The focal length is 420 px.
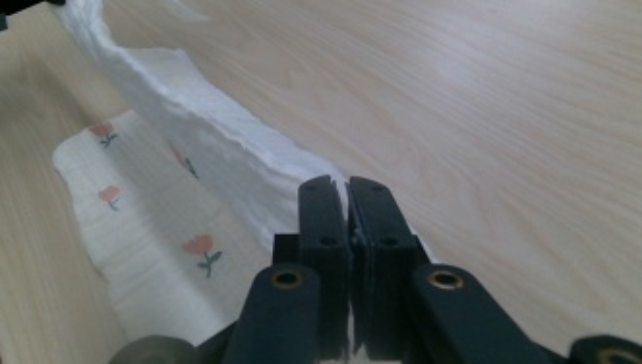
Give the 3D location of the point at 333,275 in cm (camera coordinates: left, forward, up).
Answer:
(-0.2, 7.9, -1.8)

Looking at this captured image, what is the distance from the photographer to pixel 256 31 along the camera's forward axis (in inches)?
15.34

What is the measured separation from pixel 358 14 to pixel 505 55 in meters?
0.136

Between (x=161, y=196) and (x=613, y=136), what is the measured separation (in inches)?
11.15

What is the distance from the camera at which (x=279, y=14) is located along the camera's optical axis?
40.4 cm

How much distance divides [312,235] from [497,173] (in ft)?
0.658

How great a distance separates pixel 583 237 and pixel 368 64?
19.3 cm

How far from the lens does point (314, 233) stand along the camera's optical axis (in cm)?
8.2

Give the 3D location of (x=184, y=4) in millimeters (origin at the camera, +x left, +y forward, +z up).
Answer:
(146, 444, 190)

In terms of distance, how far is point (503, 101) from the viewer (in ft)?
0.952

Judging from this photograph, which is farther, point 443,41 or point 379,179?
point 443,41

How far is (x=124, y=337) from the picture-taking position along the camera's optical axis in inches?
8.20

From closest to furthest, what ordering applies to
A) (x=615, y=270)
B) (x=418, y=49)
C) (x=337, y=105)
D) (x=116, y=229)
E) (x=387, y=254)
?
(x=387, y=254)
(x=615, y=270)
(x=116, y=229)
(x=337, y=105)
(x=418, y=49)

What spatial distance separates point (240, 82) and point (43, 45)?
0.818ft

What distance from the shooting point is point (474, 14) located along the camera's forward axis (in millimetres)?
365

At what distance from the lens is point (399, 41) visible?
1.152 ft

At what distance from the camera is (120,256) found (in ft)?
0.791

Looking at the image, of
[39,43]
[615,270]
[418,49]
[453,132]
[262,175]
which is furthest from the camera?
[39,43]

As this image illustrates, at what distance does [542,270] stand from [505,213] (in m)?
0.035

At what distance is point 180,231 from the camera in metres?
0.248

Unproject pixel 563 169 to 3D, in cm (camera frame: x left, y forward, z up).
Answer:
(-14.0, 24.8, 0.7)

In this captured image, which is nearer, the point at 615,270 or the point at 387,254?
the point at 387,254

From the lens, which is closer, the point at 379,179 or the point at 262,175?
the point at 262,175
